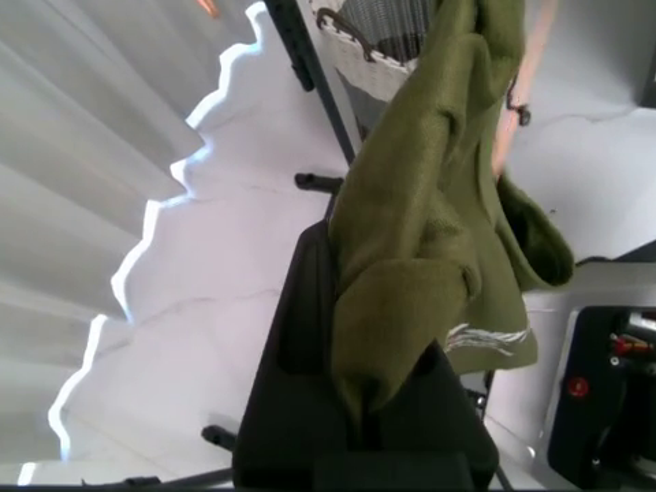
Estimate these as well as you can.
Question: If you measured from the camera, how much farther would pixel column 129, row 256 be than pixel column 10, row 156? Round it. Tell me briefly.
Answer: The extra depth of pixel column 129, row 256 over pixel column 10, row 156 is 41 centimetres.

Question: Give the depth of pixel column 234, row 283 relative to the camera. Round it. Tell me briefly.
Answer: Measured from the camera, pixel column 234, row 283 is 123 centimetres away.

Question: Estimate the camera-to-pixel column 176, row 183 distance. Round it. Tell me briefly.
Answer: Pixel column 176, row 183 sits 136 centimetres from the camera.

